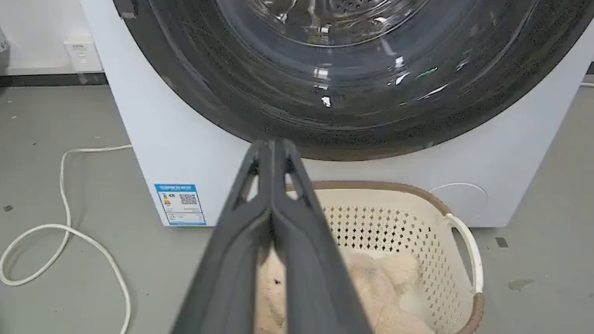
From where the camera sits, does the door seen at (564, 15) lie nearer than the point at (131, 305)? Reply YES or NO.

YES

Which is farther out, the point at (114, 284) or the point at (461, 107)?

The point at (114, 284)

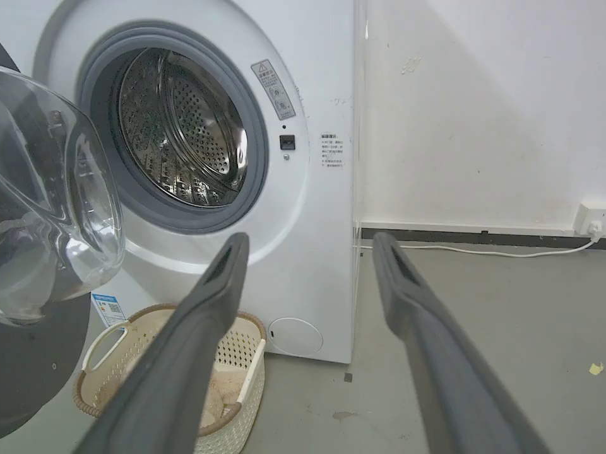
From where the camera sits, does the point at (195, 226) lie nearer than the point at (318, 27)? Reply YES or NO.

NO

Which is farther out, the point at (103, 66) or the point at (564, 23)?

The point at (564, 23)

